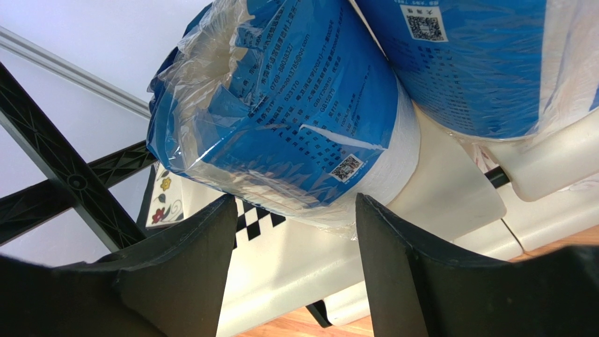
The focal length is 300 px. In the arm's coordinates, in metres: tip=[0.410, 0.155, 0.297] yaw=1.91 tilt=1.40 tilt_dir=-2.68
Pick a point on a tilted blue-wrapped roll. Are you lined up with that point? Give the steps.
Tilted blue-wrapped roll: at (281, 120)
Going straight down, the gripper lands at: (294, 202)
Error right in the image ≈ 0.029 m (measured parallel to the ground, though from here the point appears left of the landing spot)
Error up in the image ≈ 0.009 m
Image right, in the arm's axes = (cos(yaw), sin(yaw)) = (cos(1.91), sin(1.91)) = (-0.333, 0.943)
Image up, in the arm's axes = (-sin(yaw), cos(yaw)) = (-0.943, -0.333)
Move = error right × image right + error up × image up = 0.029 × (-0.333, 0.943) + 0.009 × (-0.943, -0.333) = (-0.018, 0.024) m
New position = tip + move = (0.410, 0.155) + (-0.018, 0.024) = (0.392, 0.179) m
Length of the move = √((-0.018)² + 0.024²) = 0.030 m
Lined up (within 0.02 m)? 0.030 ≥ 0.02, so no
